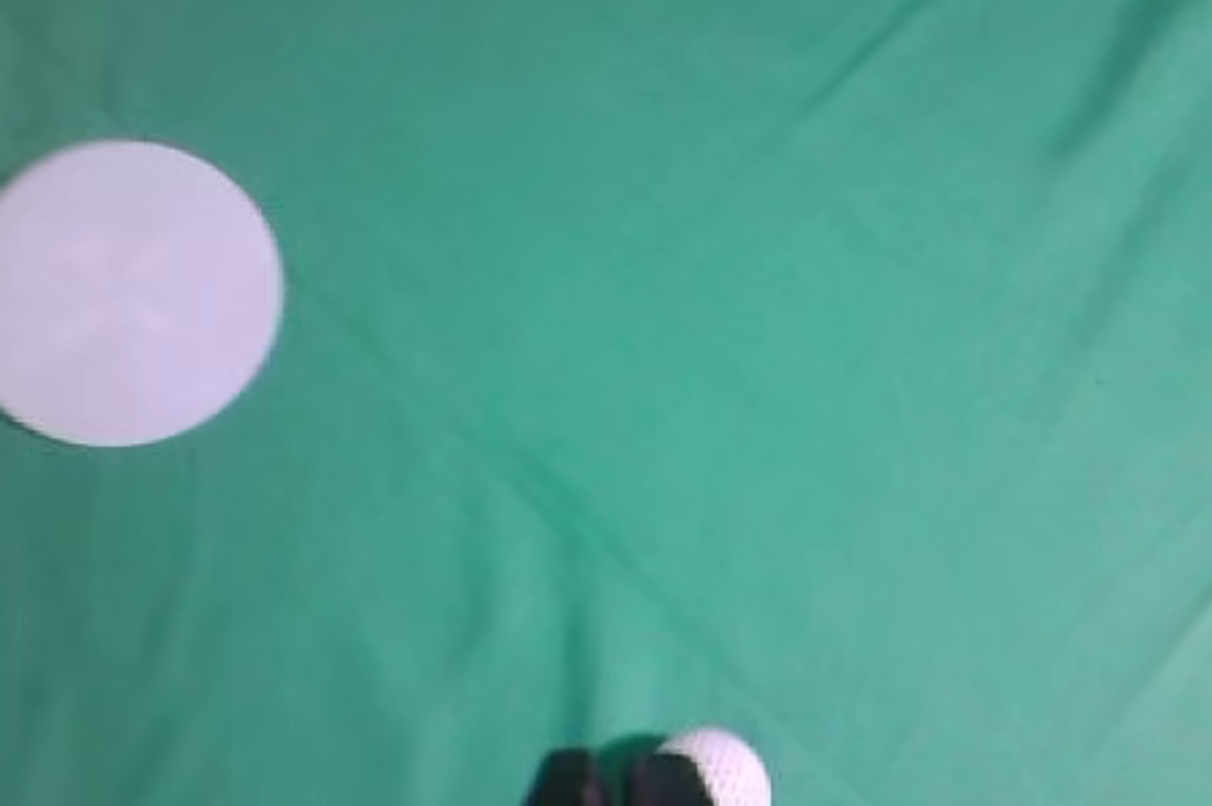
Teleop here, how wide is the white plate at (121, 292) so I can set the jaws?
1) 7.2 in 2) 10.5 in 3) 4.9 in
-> 3
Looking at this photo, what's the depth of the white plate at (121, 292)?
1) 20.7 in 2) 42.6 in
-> 1
